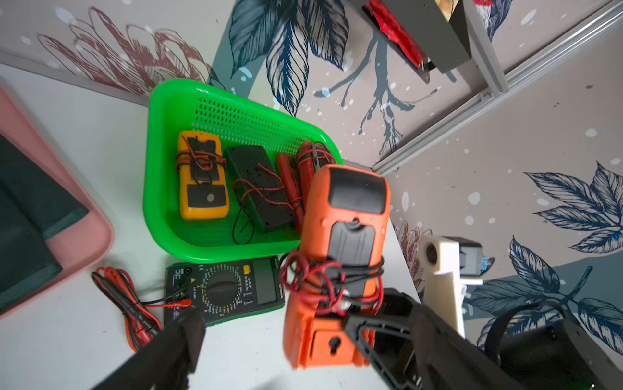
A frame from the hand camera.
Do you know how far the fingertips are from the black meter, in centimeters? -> 26.0 centimetres
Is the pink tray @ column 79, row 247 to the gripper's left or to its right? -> left
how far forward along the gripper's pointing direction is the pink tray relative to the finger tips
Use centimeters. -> 13.5 centimetres
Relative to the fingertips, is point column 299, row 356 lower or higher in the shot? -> lower
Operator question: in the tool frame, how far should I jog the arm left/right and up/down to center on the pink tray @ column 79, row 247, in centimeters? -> left by 26.4 centimetres; down by 8.1 centimetres
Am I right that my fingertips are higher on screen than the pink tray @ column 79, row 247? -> no
